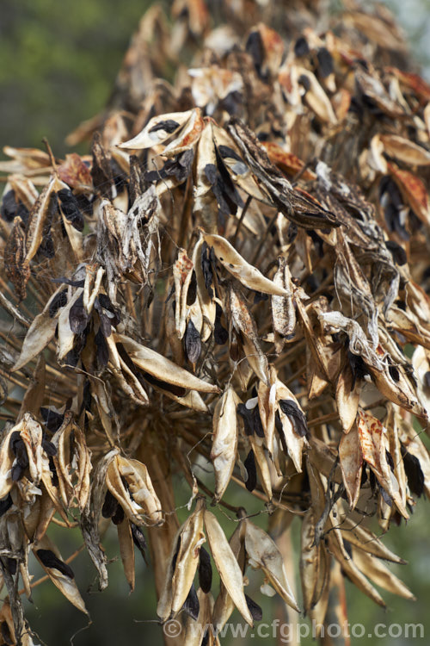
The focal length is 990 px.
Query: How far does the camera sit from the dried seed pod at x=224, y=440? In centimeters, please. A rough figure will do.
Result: 28
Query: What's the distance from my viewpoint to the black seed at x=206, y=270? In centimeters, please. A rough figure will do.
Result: 29
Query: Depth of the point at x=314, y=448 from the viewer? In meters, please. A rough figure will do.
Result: 0.31
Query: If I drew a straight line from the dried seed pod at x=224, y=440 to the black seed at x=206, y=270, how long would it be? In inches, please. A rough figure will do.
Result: 2
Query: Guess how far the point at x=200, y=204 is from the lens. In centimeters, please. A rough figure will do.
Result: 30
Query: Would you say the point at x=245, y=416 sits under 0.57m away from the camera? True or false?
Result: True
